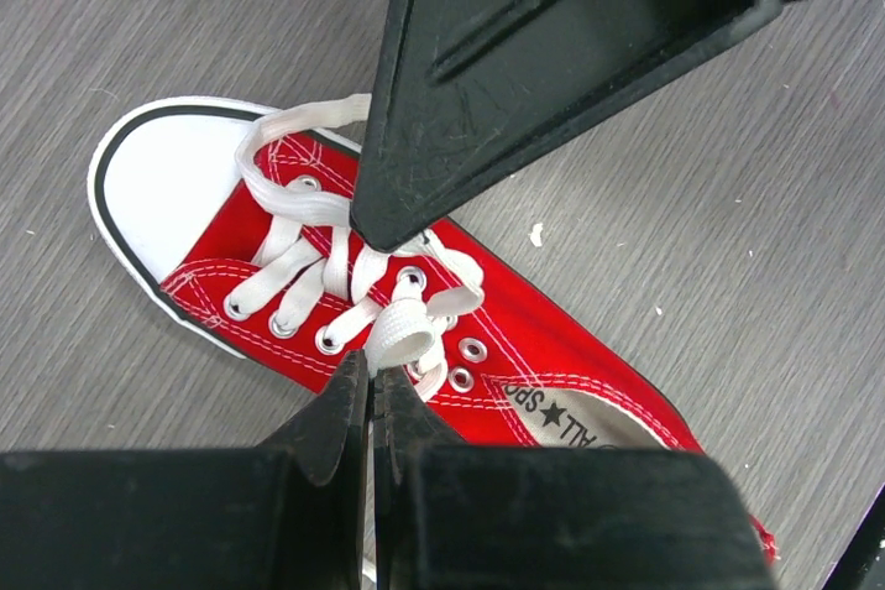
**Question:** How deep is the red shoe seen at [219, 188] relative to the fingertips, in the gripper's pointing direction (centimeters)?
**Answer:** 6.1 cm

**Question:** What's the lateral misalignment of the red shoe seen at [219, 188] relative to the jaws (centimeters)?
**Answer:** 5.0 cm left

